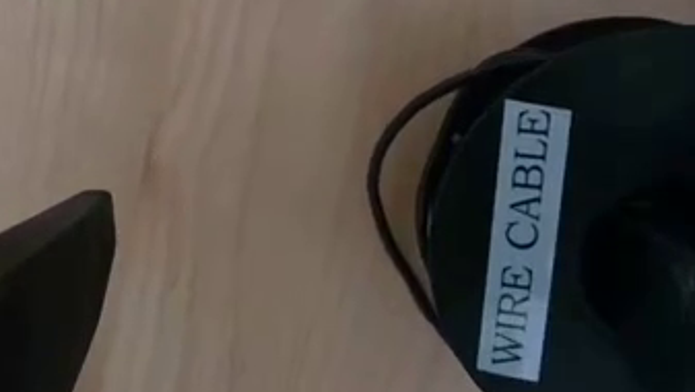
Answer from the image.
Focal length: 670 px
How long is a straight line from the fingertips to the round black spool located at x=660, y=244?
4.4 centimetres.
